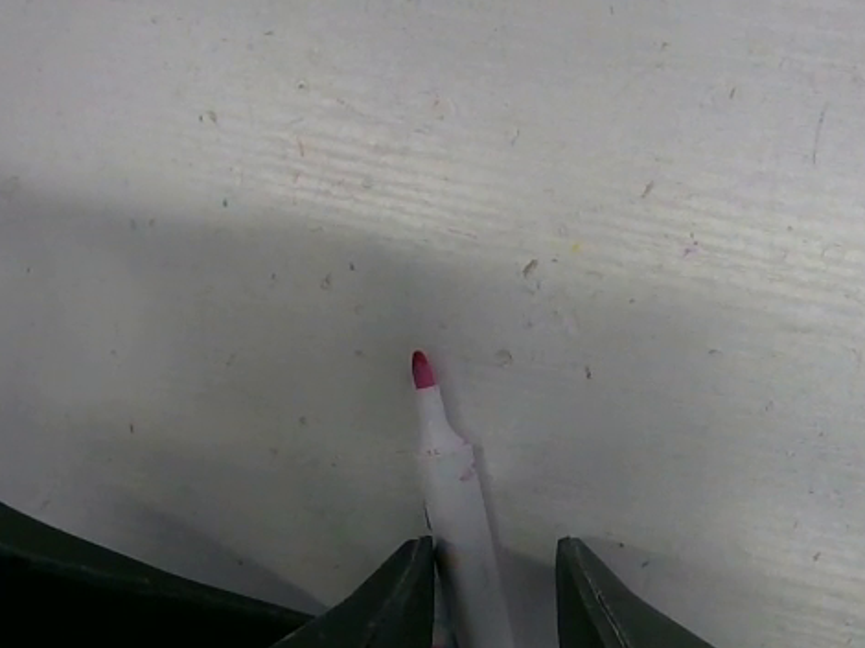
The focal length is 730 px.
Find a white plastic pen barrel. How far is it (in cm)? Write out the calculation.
Position in the image: (457, 514)
Endpoints: (452, 612), (504, 601)
Span in pixels = √((504 - 452)² + (612 - 601)²) = 53 px
Real span ≈ 1.1 cm
Depth = focal length · real span / span in pixels = 730 · 1.1 / 53 = 15.2 cm
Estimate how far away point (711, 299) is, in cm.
13.9
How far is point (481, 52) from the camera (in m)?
0.142
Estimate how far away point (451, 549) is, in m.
0.150
